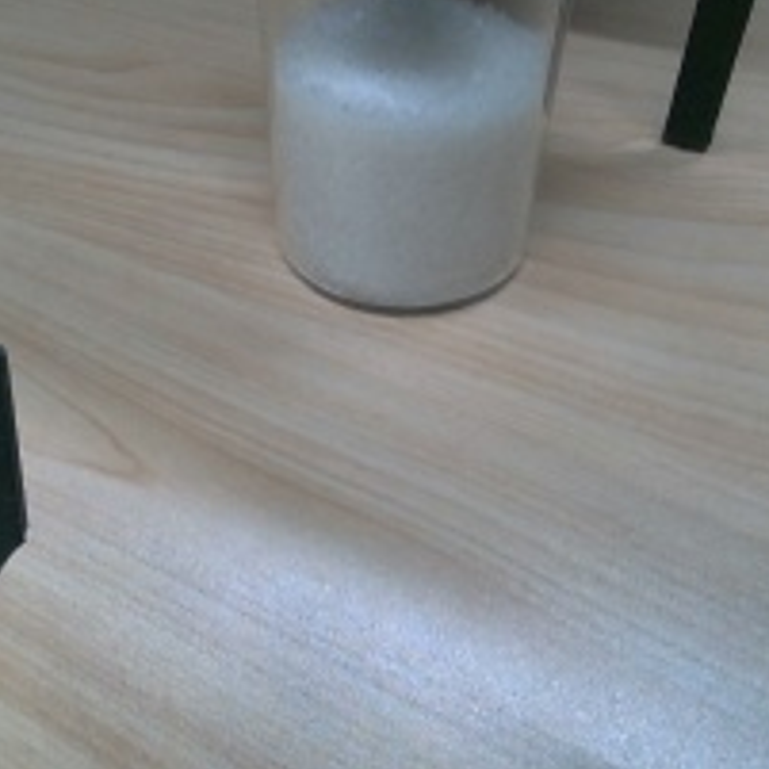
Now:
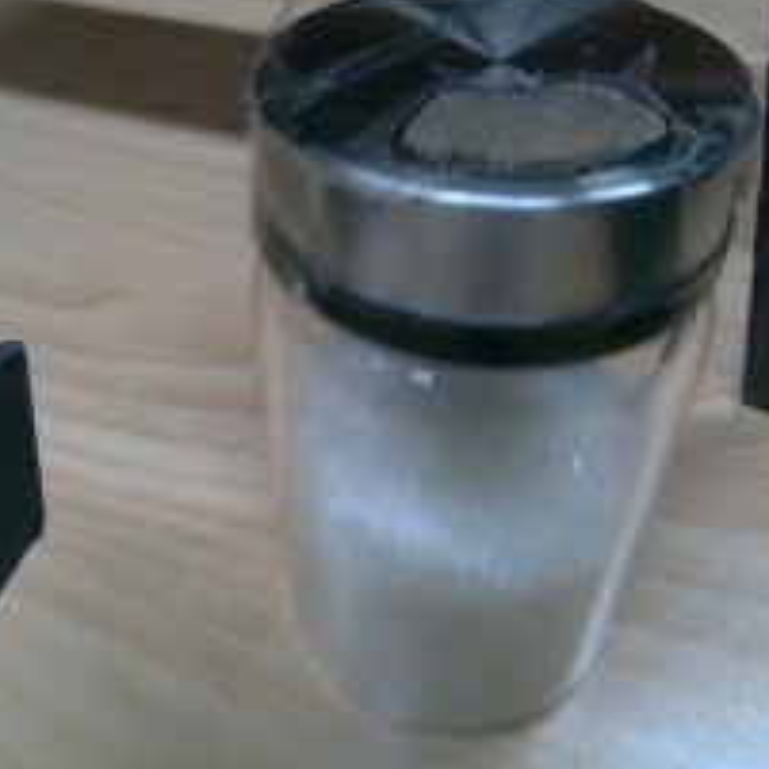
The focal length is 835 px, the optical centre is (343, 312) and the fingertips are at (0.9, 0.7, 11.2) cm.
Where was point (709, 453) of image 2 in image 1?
[628, 171]
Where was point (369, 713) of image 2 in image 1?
[333, 301]
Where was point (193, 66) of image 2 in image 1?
out of view
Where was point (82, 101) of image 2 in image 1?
out of view
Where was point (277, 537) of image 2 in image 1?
[269, 205]
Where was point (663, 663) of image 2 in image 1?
[569, 285]
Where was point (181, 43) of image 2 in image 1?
out of view
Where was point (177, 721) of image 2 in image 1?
[181, 305]
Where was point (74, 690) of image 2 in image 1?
[103, 284]
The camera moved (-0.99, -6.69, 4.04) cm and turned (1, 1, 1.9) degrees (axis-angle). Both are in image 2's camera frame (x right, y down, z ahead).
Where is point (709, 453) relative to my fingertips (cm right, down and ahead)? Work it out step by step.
In image 1: (628, 171)
Lens distortion: small
Corrected for the turn = (628, 171) rotated by (-1, -1, -1.9) degrees = (606, 178)
Shift in y = 178 - 453 = -275 px
Pixels from centre = 178 - 312 = -134 px
Depth = (focal length × move down - pixels from centre × move ahead) / shift = (835 × (-6.69) - (-134) × 4.04) / (-275) = (-5586.15 - (-541.36)) / (-275) = -5044.79 / (-275) = 18.3 cm
Right of the camera = (x - centre x) × depth / focal length = (709 - 343) × 18.3 / 835 = 8.0 cm
Down from the camera = (y - centre y) × depth / focal length = (453 - 312) × 18.3 / 835 = 3.1 cm
From the fingertips = (right, down, depth) - fingertips = (8.0, 3.1, 18.3) - (0.9, 0.7, 11.2) = (7.1, 2.4, 7.1) cm
Between the fingers? no
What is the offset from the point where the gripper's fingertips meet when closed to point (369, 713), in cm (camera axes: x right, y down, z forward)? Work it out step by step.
In image 1: (333, 301)
Lens distortion: small
Corrected for the turn = (333, 301) rotated by (-1, -1, -1.9) degrees = (318, 316)
Shift in y = 316 - 713 = -397 px
Pixels from centre = 316 - 312 = 4 px
Depth = (focal length × move down - pixels from centre × move ahead) / shift = (835 × (-6.69) - 4 × 4.04) / (-397) = (-5586.15 - 16.16) / (-397) = -5602.31 / (-397) = 14.1 cm
Right of the camera = (x - centre x) × depth / focal length = (369 - 343) × 14.1 / 835 = 0.4 cm
Down from the camera = (y - centre y) × depth / focal length = (713 - 312) × 14.1 / 835 = 6.8 cm
From the fingertips = (right, down, depth) - fingertips = (0.4, 6.8, 14.1) - (0.9, 0.7, 11.2) = (-0.5, 6.1, 2.9) cm
Between the fingers? no
